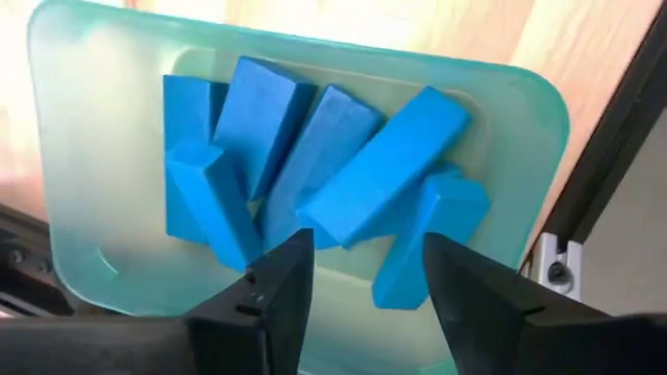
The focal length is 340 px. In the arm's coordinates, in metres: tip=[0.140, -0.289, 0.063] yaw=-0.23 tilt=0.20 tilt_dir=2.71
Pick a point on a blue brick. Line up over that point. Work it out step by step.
Blue brick: at (344, 123)
Going straight down, the gripper lands at: (377, 207)
Gap right in the picture ≈ -0.017 m
Gap up in the picture ≈ 0.034 m
Picture right, in the arm's axes = (cos(yaw), sin(yaw)) = (cos(-0.23), sin(-0.23)) = (0.974, -0.228)
Picture up, in the arm's axes = (-sin(yaw), cos(yaw)) = (0.228, 0.974)
Move = gap right × picture right + gap up × picture up = -0.017 × (0.974, -0.228) + 0.034 × (0.228, 0.974) = (-0.009, 0.037) m
Goal = tip + move = (0.140, -0.289) + (-0.009, 0.037) = (0.131, -0.252) m
Distance to move = √((-0.009)² + 0.037²) = 0.038 m
Lined up to begin with (within 0.02 m)? 0.038 ≥ 0.02, so no
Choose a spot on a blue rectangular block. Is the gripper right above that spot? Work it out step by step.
Blue rectangular block: at (394, 157)
Going straight down, the gripper lands at: (377, 207)
Gap right in the picture ≈ 0.006 m
Gap up in the picture ≈ 0.021 m
Picture right, in the arm's axes = (cos(yaw), sin(yaw)) = (cos(-0.23), sin(-0.23)) = (0.974, -0.228)
Picture up, in the arm's axes = (-sin(yaw), cos(yaw)) = (0.228, 0.974)
Move = gap right × picture right + gap up × picture up = 0.006 × (0.974, -0.228) + 0.021 × (0.228, 0.974) = (0.011, 0.019) m
Goal = tip + move = (0.140, -0.289) + (0.011, 0.019) = (0.151, -0.270) m
Distance to move = √(0.011² + 0.019²) = 0.022 m
Lined up (within 0.02 m)? 0.022 ≥ 0.02, so no
